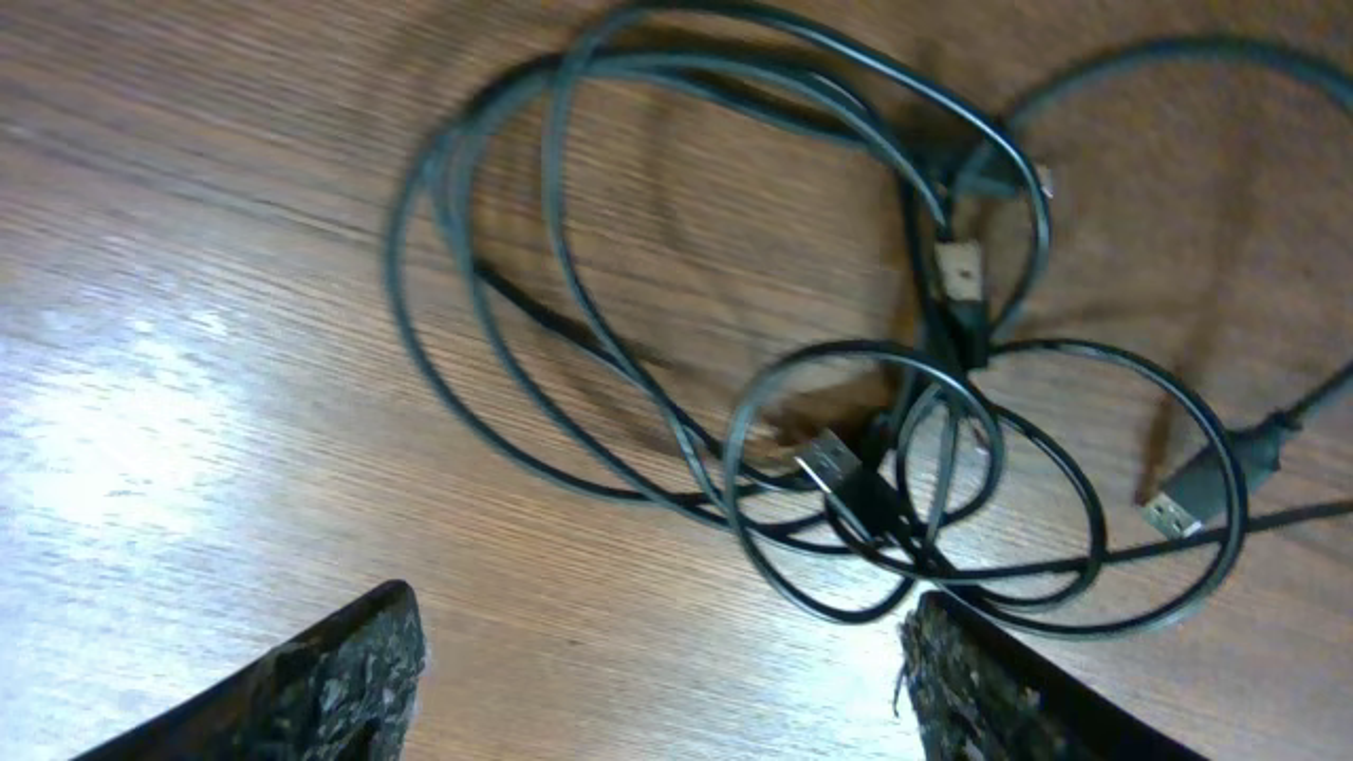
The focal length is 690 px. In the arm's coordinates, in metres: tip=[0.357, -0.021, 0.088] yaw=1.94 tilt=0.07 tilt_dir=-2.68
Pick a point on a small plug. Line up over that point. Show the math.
Small plug: pixel (1187, 506)
Spot straight below the gripper: (677, 368)
Error right in the image ≈ 0.149 m
Error up in the image ≈ -0.041 m
Image right, in the arm's axes = (cos(yaw), sin(yaw)) = (cos(1.94), sin(1.94)) = (-0.361, 0.933)
Image up, in the arm's axes = (-sin(yaw), cos(yaw)) = (-0.933, -0.361)
Move = error right × image right + error up × image up = 0.149 × (-0.361, 0.933) + (-0.041) × (-0.933, -0.361) = (-0.016, 0.154) m
Goal = tip + move = (0.357, -0.021) + (-0.016, 0.154) = (0.341, 0.133) m
Distance to move = √((-0.016)² + 0.154²) = 0.155 m
Lined up to begin with (within 0.02 m)? 0.155 ≥ 0.02, so no
